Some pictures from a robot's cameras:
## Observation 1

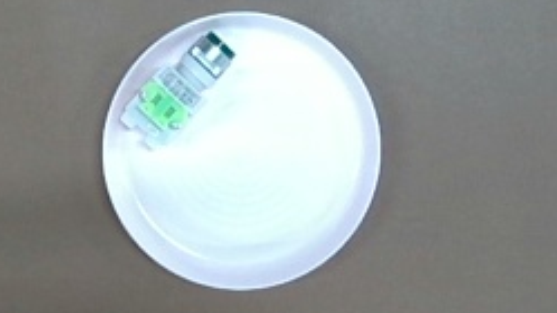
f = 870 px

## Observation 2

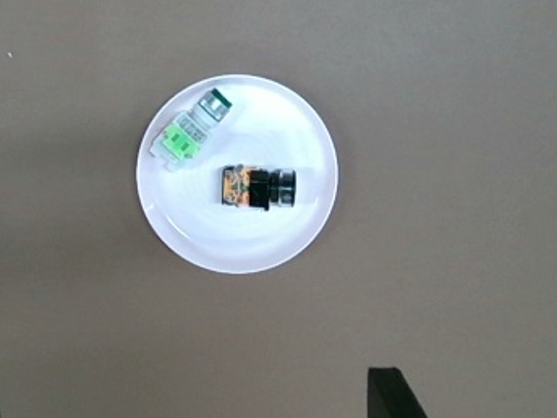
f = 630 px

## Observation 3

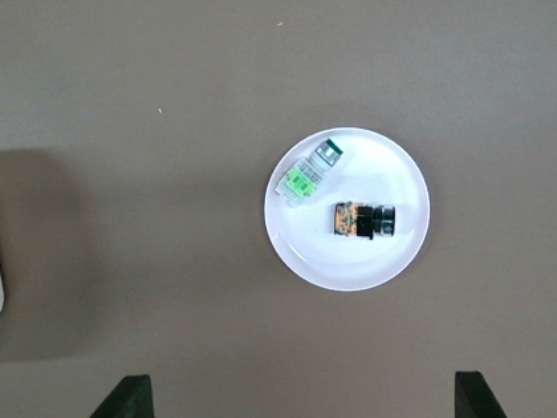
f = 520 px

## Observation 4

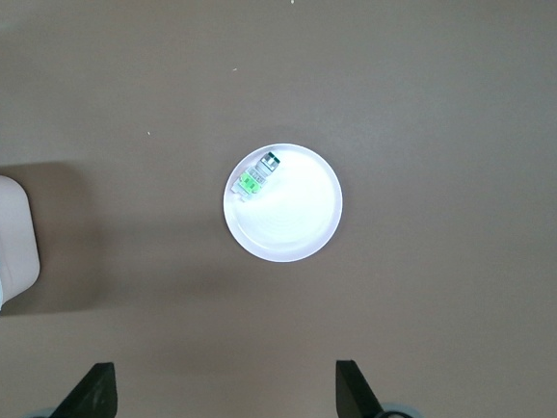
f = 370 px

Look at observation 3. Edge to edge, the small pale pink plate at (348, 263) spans 0.187 m.
